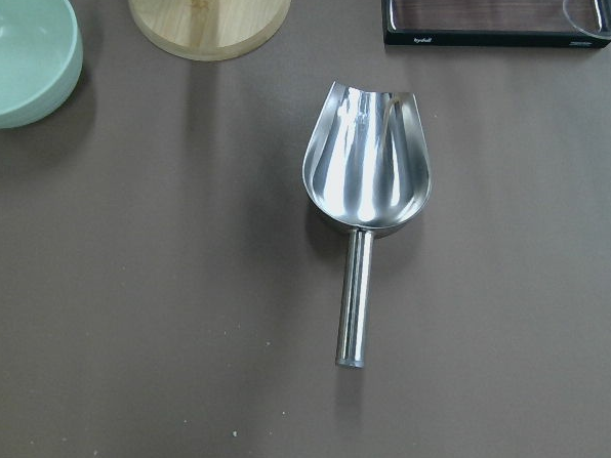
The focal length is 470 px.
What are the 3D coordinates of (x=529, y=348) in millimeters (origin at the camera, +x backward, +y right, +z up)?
(-356, 168, -90)

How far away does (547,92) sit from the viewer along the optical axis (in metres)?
0.42

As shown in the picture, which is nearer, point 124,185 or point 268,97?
point 124,185

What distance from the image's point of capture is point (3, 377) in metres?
0.34

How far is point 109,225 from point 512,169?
33.2 centimetres

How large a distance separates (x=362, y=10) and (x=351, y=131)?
13.9cm

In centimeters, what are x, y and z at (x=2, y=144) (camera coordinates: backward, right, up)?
(-39.2, -25.1, 7.0)

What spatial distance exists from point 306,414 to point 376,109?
0.803 feet

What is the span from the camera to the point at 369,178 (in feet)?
1.20

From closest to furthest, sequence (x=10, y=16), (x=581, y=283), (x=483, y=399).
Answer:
(x=483, y=399), (x=581, y=283), (x=10, y=16)

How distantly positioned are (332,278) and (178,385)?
5.40 inches

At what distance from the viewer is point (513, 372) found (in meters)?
0.35

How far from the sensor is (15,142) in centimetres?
39.3

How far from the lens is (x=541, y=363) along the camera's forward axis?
0.35 meters

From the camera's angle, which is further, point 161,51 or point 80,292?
point 161,51

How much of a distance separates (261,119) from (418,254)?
0.17 meters

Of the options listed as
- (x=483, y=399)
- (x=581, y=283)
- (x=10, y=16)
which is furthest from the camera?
(x=10, y=16)

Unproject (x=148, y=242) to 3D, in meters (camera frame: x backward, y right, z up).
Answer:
(-0.372, -0.123, -0.010)

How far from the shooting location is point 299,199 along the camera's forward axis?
385 mm

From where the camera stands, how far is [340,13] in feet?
1.43

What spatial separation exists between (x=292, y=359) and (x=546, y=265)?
0.21 meters

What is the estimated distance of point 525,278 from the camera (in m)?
0.37

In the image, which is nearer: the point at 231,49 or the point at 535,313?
the point at 535,313
